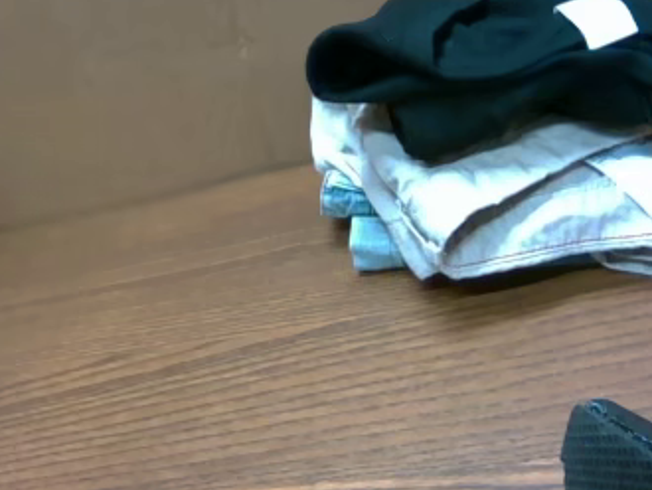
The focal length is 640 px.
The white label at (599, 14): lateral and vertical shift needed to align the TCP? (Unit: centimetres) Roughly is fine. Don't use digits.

right: seventeen centimetres; up: two centimetres

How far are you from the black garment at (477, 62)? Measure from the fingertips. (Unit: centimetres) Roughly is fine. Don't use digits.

twenty-nine centimetres

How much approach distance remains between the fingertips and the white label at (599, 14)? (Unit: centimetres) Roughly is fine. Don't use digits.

twenty-seven centimetres

